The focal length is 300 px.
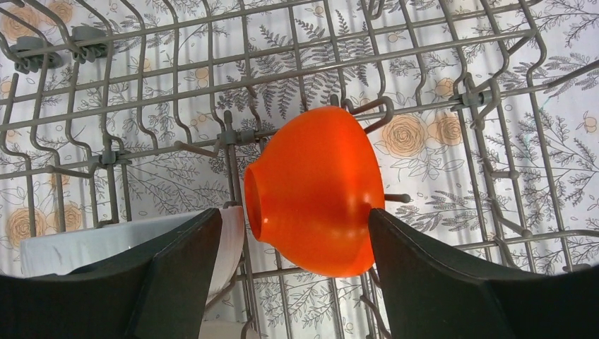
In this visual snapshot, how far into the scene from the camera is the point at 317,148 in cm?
16.7

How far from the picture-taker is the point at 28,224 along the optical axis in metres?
0.282

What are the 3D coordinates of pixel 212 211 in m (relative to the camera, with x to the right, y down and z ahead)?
(-0.040, 0.017, 0.137)

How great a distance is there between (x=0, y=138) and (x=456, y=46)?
16.89 inches

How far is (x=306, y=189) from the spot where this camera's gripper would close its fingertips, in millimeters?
19

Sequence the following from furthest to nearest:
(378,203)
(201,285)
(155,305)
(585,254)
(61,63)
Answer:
(61,63), (585,254), (378,203), (201,285), (155,305)

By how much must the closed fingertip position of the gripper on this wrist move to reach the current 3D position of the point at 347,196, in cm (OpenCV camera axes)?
(2.6, -0.6, 0.7)

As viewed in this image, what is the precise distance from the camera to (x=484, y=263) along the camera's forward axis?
0.079 metres

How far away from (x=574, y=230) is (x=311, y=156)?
25.0 centimetres

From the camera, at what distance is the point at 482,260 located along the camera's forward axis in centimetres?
8.1

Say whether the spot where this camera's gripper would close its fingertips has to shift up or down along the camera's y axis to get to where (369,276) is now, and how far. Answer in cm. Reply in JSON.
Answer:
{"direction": "down", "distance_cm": 7.1}

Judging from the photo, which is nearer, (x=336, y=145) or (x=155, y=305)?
(x=155, y=305)

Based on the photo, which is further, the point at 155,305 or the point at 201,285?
the point at 201,285

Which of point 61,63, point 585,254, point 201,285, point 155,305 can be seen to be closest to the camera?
point 155,305

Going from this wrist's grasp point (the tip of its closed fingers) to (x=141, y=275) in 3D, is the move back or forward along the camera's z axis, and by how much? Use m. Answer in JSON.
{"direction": "back", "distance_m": 0.076}

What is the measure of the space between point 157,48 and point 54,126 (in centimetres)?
12.4

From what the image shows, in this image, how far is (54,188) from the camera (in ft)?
0.930

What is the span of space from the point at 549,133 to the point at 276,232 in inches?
10.12

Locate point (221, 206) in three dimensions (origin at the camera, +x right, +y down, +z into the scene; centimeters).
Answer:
(-7.2, 3.0, 27.4)

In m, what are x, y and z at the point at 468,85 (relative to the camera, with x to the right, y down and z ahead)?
(0.149, -0.078, 0.268)

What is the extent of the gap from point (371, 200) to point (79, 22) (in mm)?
333

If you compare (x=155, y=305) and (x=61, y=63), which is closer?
(x=155, y=305)

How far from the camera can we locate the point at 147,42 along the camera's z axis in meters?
0.291

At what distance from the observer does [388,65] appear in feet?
0.902

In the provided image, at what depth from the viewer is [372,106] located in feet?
0.881

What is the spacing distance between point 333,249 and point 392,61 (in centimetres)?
19.3

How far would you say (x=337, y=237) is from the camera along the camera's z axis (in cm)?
16.0
